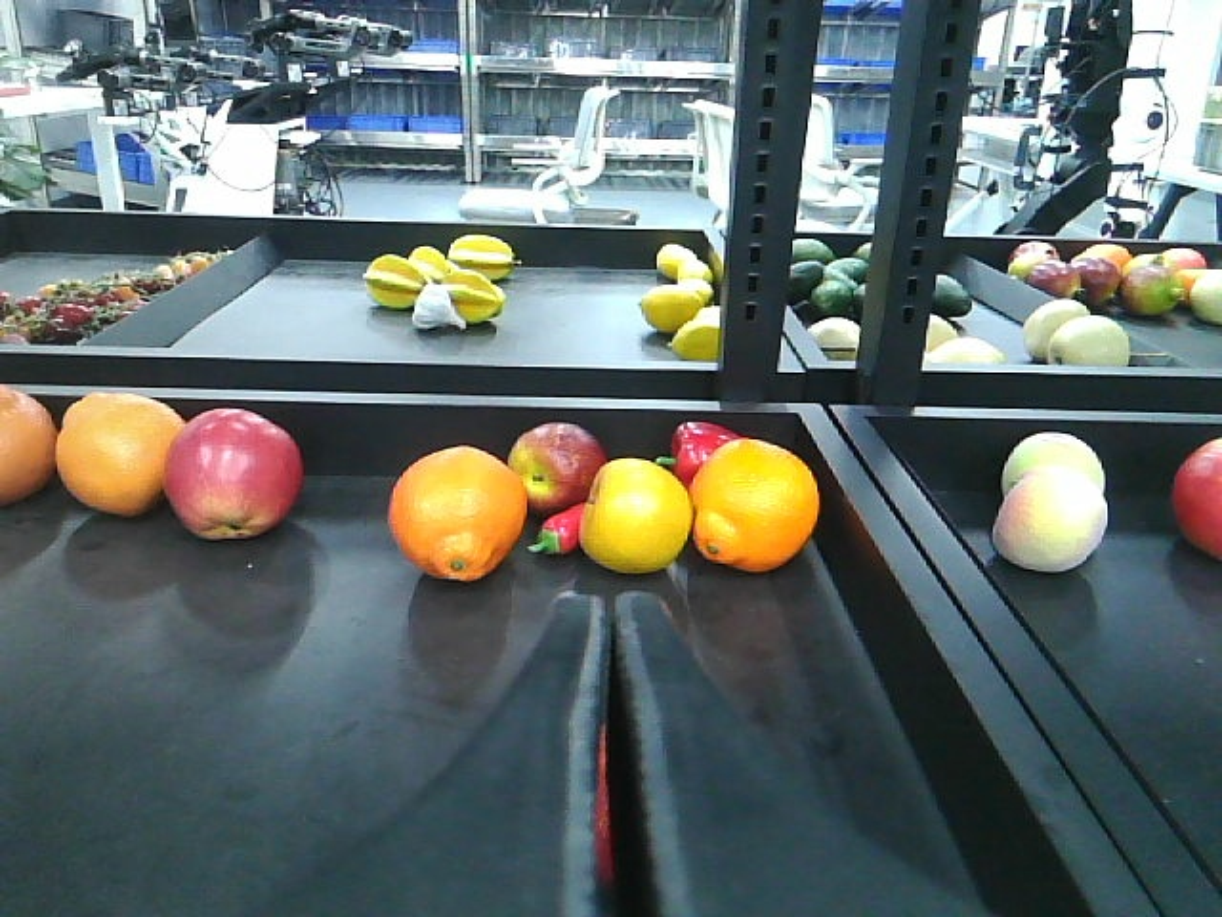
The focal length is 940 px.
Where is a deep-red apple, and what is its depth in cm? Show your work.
Pixel: (235, 469)
Edges: (233, 409), (233, 537)
Span in pixels = 537 - 409 = 128 px
True span ~ 9.4 cm
Distance = focal length * true span / span in pixels = 940 * 9.4 / 128 = 69.0 cm
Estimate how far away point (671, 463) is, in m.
0.775
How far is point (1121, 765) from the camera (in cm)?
41.9
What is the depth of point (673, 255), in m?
1.470
